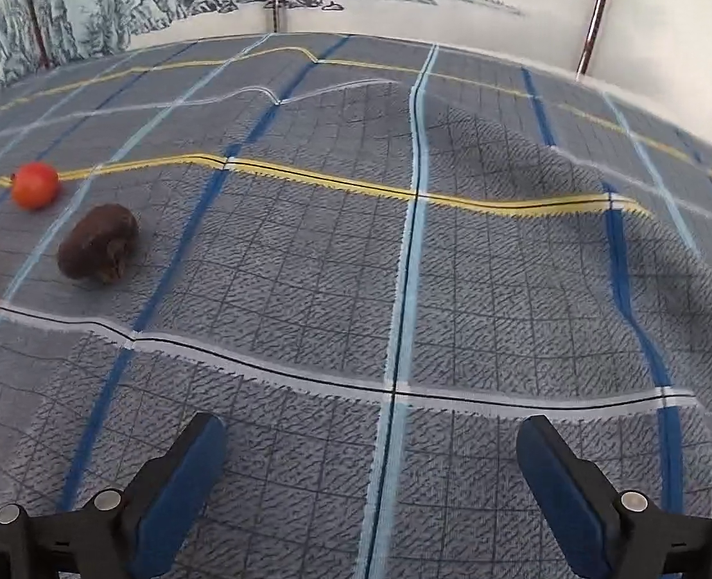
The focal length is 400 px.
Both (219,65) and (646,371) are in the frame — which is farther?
(219,65)

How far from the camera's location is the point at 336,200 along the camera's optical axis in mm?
192

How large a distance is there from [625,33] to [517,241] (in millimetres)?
563

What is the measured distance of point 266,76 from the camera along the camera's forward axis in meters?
0.297

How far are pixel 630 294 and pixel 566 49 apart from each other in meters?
0.532

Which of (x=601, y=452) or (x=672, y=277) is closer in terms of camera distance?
(x=601, y=452)

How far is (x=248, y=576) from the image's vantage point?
0.089 metres

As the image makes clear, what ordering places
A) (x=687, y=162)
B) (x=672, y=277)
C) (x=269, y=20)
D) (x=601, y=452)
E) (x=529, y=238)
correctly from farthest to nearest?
(x=269, y=20)
(x=687, y=162)
(x=529, y=238)
(x=672, y=277)
(x=601, y=452)

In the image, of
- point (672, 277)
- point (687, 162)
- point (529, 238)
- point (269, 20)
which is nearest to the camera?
point (672, 277)

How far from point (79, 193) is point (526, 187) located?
266 mm

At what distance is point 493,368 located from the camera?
5.31 inches

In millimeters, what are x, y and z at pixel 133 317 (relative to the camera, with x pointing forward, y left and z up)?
(144, 91, -10)

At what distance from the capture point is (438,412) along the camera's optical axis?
124 millimetres

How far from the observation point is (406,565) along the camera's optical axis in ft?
0.303

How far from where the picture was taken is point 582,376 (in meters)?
0.128

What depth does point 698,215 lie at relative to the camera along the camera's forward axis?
0.216 metres

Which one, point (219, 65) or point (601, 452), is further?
point (219, 65)

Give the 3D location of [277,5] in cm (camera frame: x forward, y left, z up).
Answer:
(50.2, 12.8, 45.2)

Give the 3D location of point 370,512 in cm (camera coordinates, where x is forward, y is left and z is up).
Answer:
(10.3, -0.4, -6.5)

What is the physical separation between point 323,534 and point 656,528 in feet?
0.289

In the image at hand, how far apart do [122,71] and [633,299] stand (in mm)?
551

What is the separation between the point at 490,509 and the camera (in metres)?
0.103

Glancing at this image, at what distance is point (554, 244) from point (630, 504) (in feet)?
0.464
